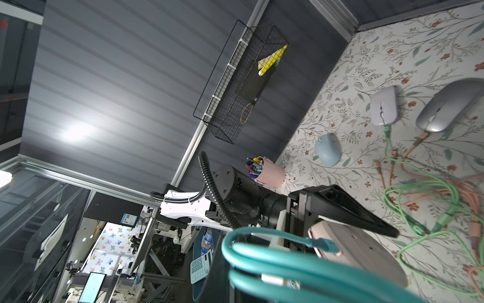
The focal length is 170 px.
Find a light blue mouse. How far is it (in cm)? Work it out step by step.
Location: (328, 152)
Opposite edges: (322, 135), (333, 165)
Size in the image = √((333 − 322)² + (165 − 135)²) = 32 px
Actual size ≈ 10.1 cm
Depth = focal length × actual size ÷ size in the image = 170 × 10.1 ÷ 32 = 53.7 cm
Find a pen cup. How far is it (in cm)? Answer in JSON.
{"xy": [273, 174], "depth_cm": 68.9}
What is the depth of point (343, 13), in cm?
64.7
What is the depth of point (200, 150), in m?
0.765
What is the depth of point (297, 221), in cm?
20.5
